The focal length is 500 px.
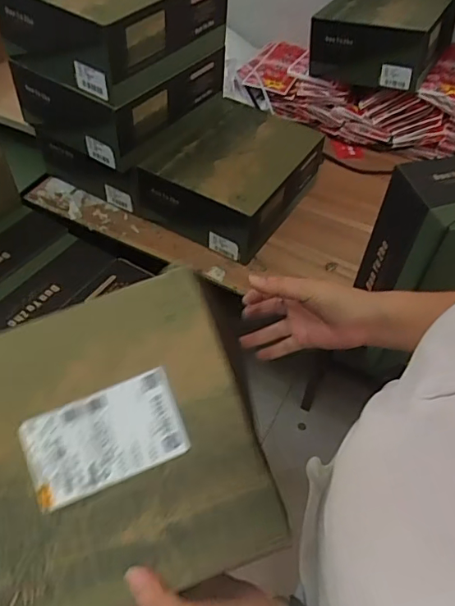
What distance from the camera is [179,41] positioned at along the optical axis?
909 millimetres

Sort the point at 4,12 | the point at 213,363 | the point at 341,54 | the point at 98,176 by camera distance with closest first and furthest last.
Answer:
1. the point at 213,363
2. the point at 4,12
3. the point at 98,176
4. the point at 341,54

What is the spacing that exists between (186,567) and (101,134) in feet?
2.432

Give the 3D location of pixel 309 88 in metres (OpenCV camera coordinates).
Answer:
(0.204, -0.537, 1.250)

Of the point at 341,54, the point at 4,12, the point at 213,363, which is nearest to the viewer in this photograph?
the point at 213,363

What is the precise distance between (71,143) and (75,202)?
13.9 centimetres

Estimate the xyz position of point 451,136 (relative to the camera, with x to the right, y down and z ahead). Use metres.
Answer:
(0.526, -0.391, 1.166)

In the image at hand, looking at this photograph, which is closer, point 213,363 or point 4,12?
point 213,363

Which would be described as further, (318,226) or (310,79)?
(310,79)

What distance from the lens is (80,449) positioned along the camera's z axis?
0.432 metres

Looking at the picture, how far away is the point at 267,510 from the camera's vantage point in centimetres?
39.1

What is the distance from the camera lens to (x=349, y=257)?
3.335ft

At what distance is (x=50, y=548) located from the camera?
1.308 ft

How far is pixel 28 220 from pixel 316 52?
0.744 metres

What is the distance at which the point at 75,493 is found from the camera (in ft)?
1.375

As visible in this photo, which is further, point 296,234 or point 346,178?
point 346,178

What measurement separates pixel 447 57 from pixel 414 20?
0.216m

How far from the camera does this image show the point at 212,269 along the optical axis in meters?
0.968

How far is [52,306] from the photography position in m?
0.869

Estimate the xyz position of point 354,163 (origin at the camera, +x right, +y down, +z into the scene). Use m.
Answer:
(0.311, -0.342, 1.225)

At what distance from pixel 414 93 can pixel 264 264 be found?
0.557 meters

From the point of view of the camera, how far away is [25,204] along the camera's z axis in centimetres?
104.3

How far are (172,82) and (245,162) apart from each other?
199 mm
